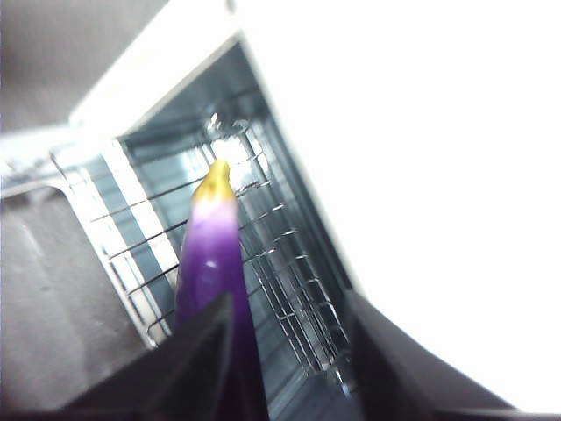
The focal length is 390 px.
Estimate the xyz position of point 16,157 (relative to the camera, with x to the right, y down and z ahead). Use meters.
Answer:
(-0.181, -0.035, 0.265)

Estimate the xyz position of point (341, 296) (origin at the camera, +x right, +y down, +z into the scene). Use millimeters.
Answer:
(51, 82, 372)

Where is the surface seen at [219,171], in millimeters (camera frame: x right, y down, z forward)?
(-42, -24, 246)

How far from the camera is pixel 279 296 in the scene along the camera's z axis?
377mm

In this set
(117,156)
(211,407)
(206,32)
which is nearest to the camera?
(211,407)

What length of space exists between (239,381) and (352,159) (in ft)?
0.410

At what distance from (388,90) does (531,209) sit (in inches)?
3.26

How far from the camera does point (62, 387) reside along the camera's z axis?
0.252 metres

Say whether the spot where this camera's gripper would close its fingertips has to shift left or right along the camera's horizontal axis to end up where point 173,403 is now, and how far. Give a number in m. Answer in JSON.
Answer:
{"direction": "left", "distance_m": 0.023}

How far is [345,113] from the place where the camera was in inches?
7.65

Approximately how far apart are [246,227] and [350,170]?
0.609ft

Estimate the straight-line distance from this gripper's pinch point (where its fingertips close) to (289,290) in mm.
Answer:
262

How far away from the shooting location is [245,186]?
1.236ft

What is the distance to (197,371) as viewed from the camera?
88 millimetres

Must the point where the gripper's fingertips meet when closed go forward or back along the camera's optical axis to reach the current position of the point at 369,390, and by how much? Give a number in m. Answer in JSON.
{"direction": "back", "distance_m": 0.026}

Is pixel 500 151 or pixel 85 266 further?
pixel 85 266

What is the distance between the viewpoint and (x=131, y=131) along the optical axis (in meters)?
0.261

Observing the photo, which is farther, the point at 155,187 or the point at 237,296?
the point at 155,187

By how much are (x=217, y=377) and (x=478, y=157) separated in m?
0.144

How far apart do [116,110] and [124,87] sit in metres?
0.021

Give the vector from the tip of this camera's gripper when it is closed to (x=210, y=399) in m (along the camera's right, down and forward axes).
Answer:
(-0.020, 0.018, -0.024)

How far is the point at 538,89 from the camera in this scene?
0.158m

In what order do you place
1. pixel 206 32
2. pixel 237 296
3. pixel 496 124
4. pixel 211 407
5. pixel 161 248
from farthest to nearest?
pixel 161 248 > pixel 237 296 > pixel 206 32 > pixel 496 124 > pixel 211 407

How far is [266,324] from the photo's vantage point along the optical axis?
361 millimetres

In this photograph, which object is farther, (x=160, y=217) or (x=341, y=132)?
(x=160, y=217)

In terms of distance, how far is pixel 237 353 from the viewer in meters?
0.200

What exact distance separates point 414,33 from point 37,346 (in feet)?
0.905
